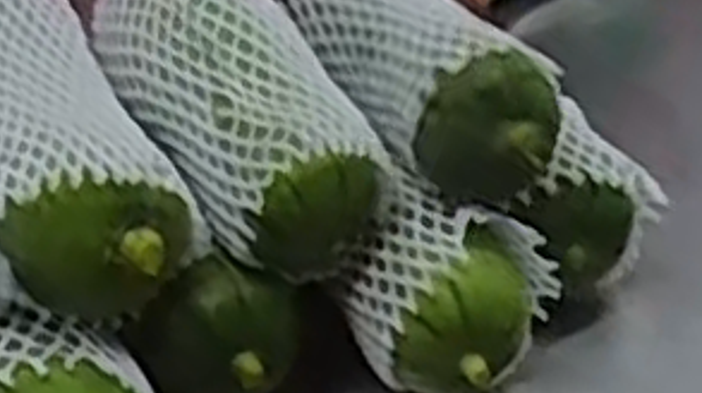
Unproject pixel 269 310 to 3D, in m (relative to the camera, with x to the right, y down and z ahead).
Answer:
(-0.033, 0.047, 0.602)

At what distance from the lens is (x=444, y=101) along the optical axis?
59.3cm

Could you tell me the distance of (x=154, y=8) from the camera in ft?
2.107

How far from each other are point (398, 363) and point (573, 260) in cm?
9.5

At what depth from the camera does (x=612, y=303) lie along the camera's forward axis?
2.277ft

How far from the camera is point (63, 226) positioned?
1.812ft

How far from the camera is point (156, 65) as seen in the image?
0.631m

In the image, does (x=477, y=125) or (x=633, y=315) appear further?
(x=633, y=315)

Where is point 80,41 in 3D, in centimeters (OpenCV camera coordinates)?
(-11.8, -6.8, 65.2)

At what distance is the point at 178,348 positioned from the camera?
601 mm

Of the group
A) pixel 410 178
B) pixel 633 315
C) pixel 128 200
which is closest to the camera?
pixel 128 200

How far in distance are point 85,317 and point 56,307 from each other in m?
0.014

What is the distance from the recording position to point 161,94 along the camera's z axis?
0.626 metres

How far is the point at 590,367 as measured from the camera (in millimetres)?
662

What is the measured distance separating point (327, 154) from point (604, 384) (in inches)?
7.18

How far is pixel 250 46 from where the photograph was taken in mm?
617

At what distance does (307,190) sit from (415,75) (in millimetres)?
69

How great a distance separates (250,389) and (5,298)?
10.4 cm

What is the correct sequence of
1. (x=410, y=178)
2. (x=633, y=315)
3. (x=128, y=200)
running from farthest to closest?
(x=633, y=315)
(x=410, y=178)
(x=128, y=200)

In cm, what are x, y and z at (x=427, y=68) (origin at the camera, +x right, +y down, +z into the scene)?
(3.2, -5.3, 60.2)

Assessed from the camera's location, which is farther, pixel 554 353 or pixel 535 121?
pixel 554 353

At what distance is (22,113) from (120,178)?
0.258ft
